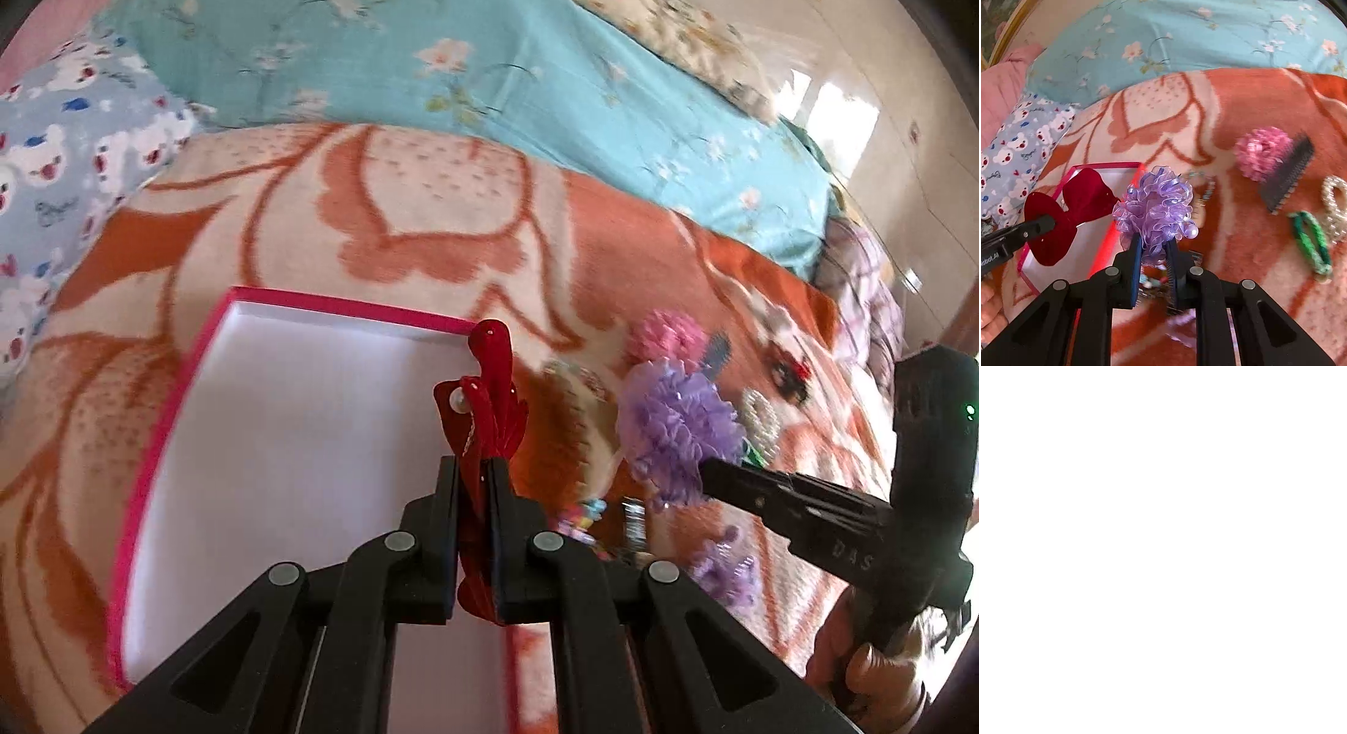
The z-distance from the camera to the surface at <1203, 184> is 276 millimetres.
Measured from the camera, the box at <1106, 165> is 338 millimetres away.
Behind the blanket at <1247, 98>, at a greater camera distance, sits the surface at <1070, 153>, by 166 millimetres.
